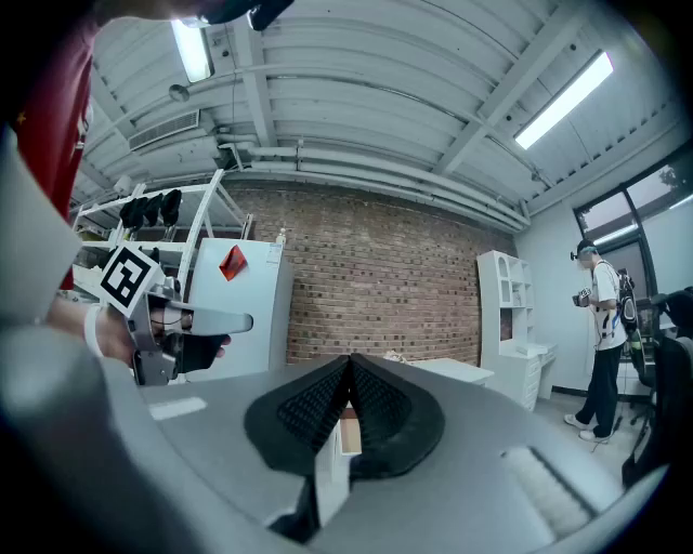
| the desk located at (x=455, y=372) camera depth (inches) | 39.1 |
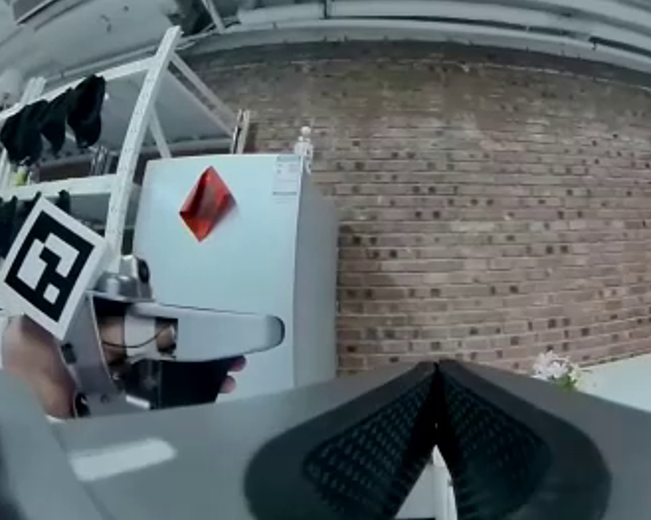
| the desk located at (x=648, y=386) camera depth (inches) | 24.7 |
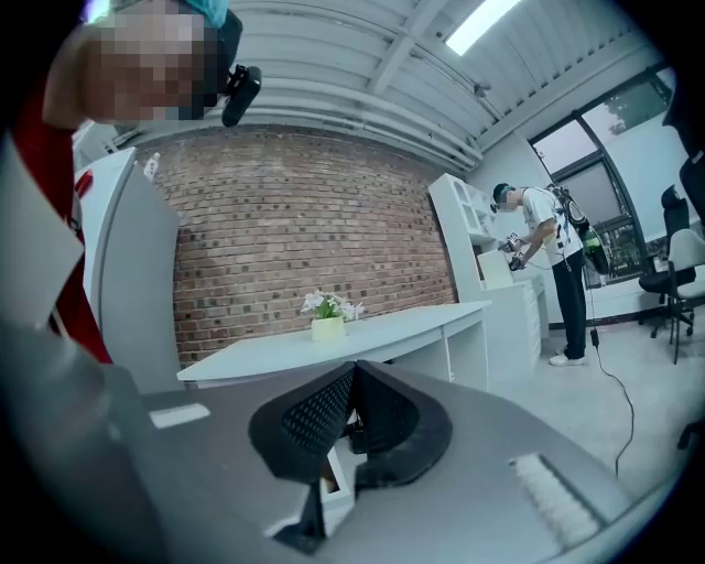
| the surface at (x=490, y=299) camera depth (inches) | 42.8 |
